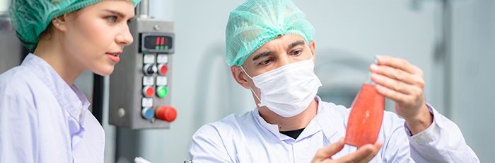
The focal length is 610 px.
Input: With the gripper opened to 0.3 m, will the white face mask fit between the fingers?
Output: yes
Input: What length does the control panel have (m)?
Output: 0.31 m
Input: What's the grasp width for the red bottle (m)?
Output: 0.06 m
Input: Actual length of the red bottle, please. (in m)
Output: 0.17 m
